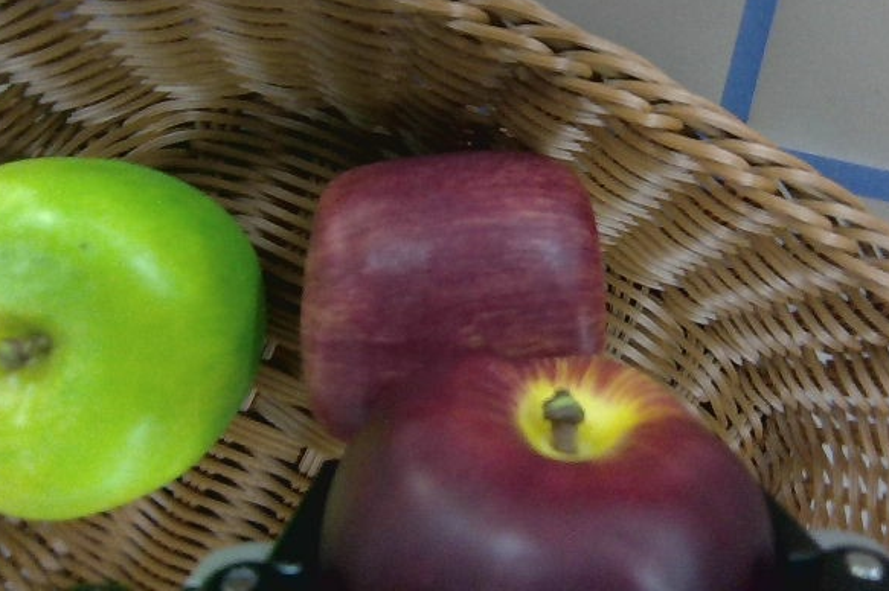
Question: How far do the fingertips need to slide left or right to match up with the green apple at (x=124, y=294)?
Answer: Something like 8.1 cm to the left.

